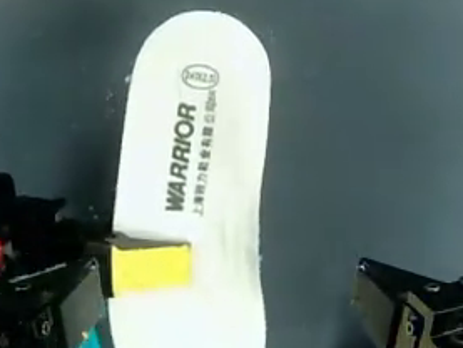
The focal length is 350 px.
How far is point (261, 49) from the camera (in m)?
0.16
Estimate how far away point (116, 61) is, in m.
0.34
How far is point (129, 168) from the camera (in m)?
0.16
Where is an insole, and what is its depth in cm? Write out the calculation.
Pixel: (194, 129)
Edges: (114, 220), (258, 223)
Apparent size = sqrt((258 - 114)^2 + (223 - 220)^2) = 144 px
Physical size: about 6.9 cm
Distance = focal length * physical size / apparent size = 350 * 6.9 / 144 = 16.8 cm
